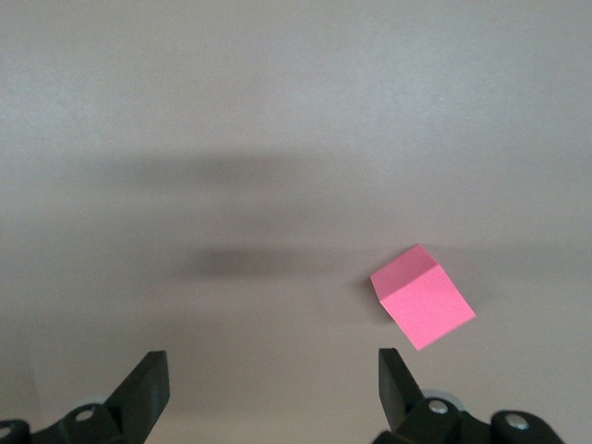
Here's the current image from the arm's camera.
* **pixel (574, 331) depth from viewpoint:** 0.372 meters
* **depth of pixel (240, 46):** 0.313 meters
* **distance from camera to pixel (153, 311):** 0.386 meters
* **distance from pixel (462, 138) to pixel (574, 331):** 0.242 meters
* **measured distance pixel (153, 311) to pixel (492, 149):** 0.378 meters
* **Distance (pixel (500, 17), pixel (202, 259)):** 0.349 meters
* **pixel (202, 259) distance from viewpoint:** 0.367 meters
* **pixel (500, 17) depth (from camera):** 0.299 meters
